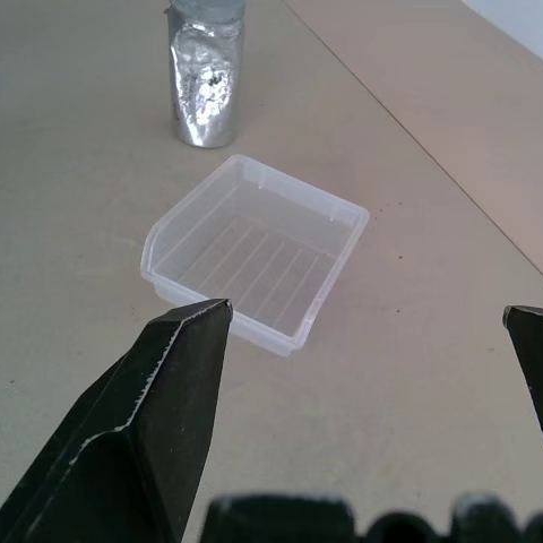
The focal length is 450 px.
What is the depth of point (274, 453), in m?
0.22
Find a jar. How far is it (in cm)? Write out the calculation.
Position in the image: (207, 72)
Opposite edges: (171, 74), (238, 74)
Size in the image = 238 - 171 = 67 px
Physical size ≈ 4.8 cm
Depth = focal length · physical size / size in the image = 450 · 4.8 / 67 = 32.2 cm
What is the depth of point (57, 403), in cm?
21.7
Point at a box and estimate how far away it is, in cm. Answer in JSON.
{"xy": [256, 251], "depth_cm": 31.2}
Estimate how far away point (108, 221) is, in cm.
29.6
